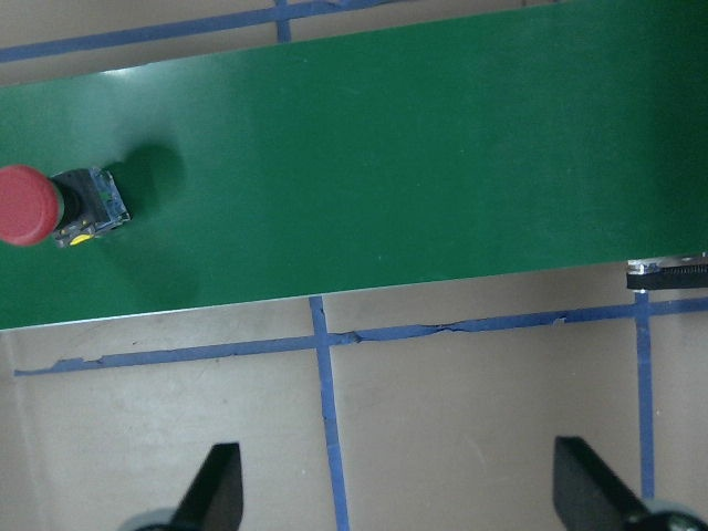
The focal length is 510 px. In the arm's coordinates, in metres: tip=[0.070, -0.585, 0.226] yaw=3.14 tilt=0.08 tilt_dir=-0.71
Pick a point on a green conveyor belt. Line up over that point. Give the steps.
Green conveyor belt: at (527, 138)
Where the gripper would land: (391, 323)
Error right in the image ≈ 0.080 m
Error up in the image ≈ 0.120 m
Image right, in the arm's axes = (cos(yaw), sin(yaw)) = (cos(3.14), sin(3.14)) = (-1.000, 0.002)
Image up, in the arm's axes = (-sin(yaw), cos(yaw)) = (-0.002, -1.000)
Move = error right × image right + error up × image up = 0.080 × (-1.000, 0.002) + 0.120 × (-0.002, -1.000) = (-0.080, -0.120) m
New position = tip + move = (0.070, -0.585) + (-0.080, -0.120) = (-0.010, -0.705) m
Length of the move = √((-0.080)² + (-0.120)²) = 0.144 m
Lined up before the move (within 0.02 m)? 0.144 ≥ 0.02, so no
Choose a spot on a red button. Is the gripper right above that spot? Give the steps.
Red button: at (30, 207)
Where the gripper would land: (391, 323)
Error right in the image ≈ -0.182 m
Error up in the image ≈ 0.085 m
Image right, in the arm's axes = (cos(yaw), sin(yaw)) = (cos(3.14), sin(3.14)) = (-1.000, 0.002)
Image up, in the arm's axes = (-sin(yaw), cos(yaw)) = (-0.002, -1.000)
Move = error right × image right + error up × image up = -0.182 × (-1.000, 0.002) + 0.085 × (-0.002, -1.000) = (0.182, -0.085) m
New position = tip + move = (0.070, -0.585) + (0.182, -0.085) = (0.252, -0.670) m
Length of the move = √(0.182² + (-0.085)²) = 0.201 m
Lined up (within 0.02 m)? 0.201 ≥ 0.02, so no
